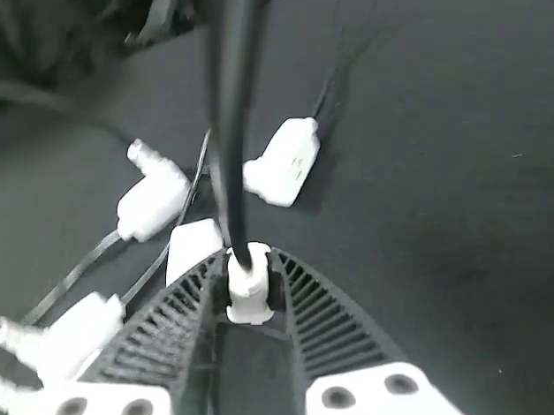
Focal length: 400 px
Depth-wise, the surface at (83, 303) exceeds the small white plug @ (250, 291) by 138 millimetres.
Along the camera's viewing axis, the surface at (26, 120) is 399 millimetres out.
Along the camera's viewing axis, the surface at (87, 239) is 291 millimetres out.
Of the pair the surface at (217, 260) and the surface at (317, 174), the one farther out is the surface at (317, 174).
